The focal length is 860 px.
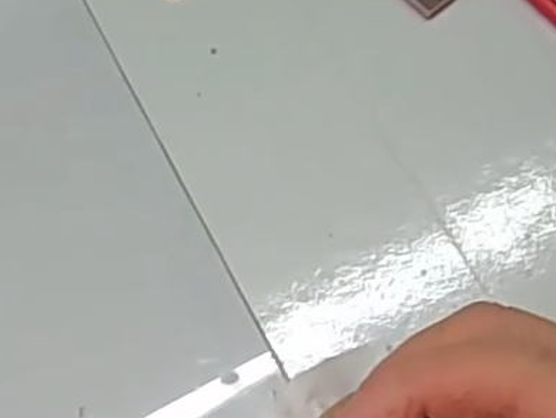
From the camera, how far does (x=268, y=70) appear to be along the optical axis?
28.1 centimetres

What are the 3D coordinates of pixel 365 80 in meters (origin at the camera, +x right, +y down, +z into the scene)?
(0.029, -0.042, 0.278)

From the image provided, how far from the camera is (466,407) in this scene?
173mm

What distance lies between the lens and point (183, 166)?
270mm

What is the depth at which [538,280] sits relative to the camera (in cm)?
25.3

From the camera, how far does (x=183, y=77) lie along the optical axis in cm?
28.1

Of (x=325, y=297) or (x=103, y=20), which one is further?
(x=103, y=20)

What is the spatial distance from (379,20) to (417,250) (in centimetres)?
8.0

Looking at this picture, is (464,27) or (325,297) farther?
(464,27)

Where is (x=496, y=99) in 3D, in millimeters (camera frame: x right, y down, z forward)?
(72, -36, 275)

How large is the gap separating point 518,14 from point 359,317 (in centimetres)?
11.7

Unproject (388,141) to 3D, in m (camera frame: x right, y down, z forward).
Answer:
(0.035, -0.021, 0.272)

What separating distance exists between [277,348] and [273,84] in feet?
0.281

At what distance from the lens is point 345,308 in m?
0.254

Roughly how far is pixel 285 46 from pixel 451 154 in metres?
0.066

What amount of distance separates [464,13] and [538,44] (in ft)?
0.089

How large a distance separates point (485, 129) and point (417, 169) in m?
0.027

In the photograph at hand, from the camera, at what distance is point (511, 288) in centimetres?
25.3

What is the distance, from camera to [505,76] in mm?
277

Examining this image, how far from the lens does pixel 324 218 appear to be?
264 mm
